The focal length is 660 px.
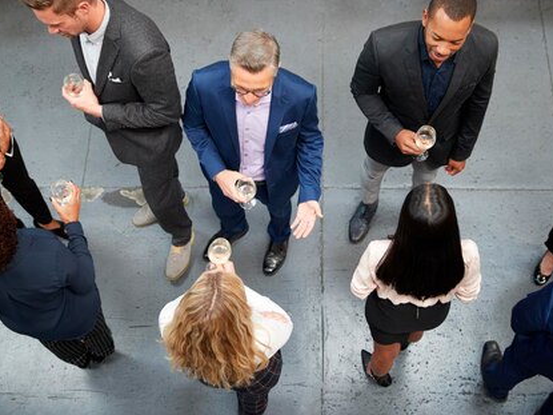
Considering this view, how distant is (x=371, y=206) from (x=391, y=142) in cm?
83

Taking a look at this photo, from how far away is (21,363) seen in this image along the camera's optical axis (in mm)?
3539

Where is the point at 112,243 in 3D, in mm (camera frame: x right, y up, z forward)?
(-947, -206, 3888)

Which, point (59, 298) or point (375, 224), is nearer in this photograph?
point (59, 298)

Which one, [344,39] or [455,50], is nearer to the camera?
[455,50]

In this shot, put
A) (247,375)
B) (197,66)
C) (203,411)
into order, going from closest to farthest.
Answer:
(247,375) → (203,411) → (197,66)

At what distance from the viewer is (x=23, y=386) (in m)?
3.48

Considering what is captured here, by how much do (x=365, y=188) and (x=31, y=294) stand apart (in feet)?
6.14

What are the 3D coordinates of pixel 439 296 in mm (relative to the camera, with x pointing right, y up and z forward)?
(610, -334, 2470)

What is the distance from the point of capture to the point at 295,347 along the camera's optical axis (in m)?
3.52

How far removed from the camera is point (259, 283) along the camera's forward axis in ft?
12.2

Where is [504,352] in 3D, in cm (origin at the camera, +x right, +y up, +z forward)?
(112, -71, 322)

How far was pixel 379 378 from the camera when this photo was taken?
3342 millimetres

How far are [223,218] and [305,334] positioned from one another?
2.49 ft

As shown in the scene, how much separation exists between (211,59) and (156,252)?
4.70ft

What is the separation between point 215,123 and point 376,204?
132cm

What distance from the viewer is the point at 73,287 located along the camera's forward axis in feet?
8.70

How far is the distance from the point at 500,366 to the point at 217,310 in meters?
1.65

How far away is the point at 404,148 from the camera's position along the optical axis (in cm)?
296

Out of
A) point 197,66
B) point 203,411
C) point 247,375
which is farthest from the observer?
point 197,66

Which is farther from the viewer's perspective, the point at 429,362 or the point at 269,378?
the point at 429,362

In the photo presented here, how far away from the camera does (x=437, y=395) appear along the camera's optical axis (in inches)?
133

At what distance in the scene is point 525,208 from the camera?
12.7ft
